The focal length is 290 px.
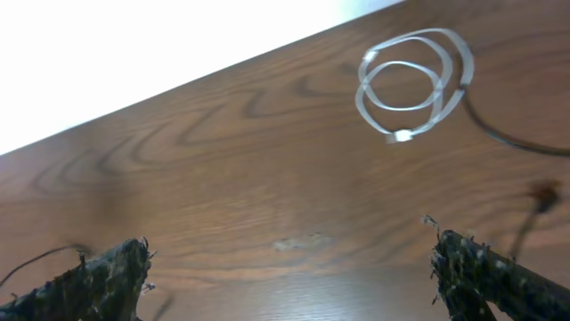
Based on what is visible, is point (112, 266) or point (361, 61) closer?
point (112, 266)

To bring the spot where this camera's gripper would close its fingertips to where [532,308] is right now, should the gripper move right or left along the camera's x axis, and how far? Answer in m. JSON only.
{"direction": "right", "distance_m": 0.055}

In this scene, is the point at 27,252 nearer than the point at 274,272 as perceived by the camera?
No

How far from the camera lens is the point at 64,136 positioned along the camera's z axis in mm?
626

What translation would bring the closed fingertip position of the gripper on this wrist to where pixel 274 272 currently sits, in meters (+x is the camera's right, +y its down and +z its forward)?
(-0.011, 0.128, 0.321)

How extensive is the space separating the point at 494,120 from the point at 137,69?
0.52 m

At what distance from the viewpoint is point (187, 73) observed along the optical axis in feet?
1.66

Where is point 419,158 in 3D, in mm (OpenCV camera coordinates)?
(180, -1, 377)

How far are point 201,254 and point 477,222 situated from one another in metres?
0.39

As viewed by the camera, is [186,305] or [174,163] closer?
[186,305]

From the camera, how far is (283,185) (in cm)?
43.5

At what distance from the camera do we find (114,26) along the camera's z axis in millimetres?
374

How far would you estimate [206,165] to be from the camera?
1.600ft

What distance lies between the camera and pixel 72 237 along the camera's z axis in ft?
1.85

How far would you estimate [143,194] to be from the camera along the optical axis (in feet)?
1.72

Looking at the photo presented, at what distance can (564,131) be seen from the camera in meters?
0.33

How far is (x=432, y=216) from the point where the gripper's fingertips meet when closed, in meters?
0.33

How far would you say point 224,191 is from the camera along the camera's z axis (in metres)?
0.47

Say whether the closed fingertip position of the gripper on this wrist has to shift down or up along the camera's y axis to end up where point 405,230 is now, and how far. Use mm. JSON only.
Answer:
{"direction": "down", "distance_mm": 56}

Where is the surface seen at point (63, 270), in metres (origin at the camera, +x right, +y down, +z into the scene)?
(-0.427, 0.217, 0.559)

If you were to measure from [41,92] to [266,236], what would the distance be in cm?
44.8

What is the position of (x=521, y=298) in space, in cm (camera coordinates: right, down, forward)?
(5.5, 3.2, 6.6)

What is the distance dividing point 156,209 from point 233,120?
0.685 feet

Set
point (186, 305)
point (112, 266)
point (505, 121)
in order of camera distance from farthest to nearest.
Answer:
1. point (186, 305)
2. point (505, 121)
3. point (112, 266)

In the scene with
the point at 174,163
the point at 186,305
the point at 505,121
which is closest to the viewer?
the point at 505,121

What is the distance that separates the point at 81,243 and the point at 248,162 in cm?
38.3

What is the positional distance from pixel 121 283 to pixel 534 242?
0.41m
